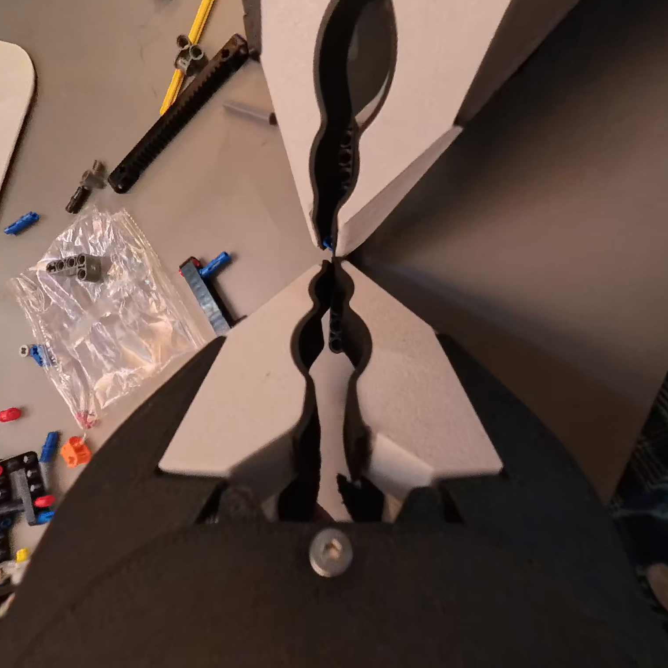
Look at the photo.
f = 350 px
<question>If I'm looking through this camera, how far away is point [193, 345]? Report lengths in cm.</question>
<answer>17.8 centimeters</answer>
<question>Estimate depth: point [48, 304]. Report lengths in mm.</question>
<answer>205 millimeters</answer>
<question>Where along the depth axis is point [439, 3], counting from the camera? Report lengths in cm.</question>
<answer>6.9 centimeters</answer>
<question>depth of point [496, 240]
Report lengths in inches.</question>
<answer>5.4 inches</answer>
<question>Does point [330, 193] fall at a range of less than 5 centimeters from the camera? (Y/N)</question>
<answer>N</answer>
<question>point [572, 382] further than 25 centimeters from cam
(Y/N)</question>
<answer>N</answer>
